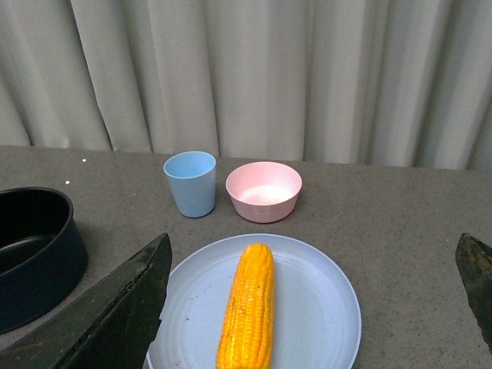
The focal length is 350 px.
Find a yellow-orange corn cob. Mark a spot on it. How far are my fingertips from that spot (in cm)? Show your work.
Where the fingertips would meet: pixel (305, 242), depth ≈ 10.0 cm
Yellow-orange corn cob: pixel (246, 338), depth ≈ 31.6 cm
Forward = object depth - fingertip depth = 31.6 - 10.0 = 21.6 cm
Right of the fingertips ≈ -3.7 cm
Down from the fingertips ≈ 13.8 cm
Straight-line distance = √(forward² + right² + down²) = √(21.6² + (-3.7)² + 13.8²) = 25.9 cm
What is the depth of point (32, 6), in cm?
57.2
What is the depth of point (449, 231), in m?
0.523
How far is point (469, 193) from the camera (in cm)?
60.7
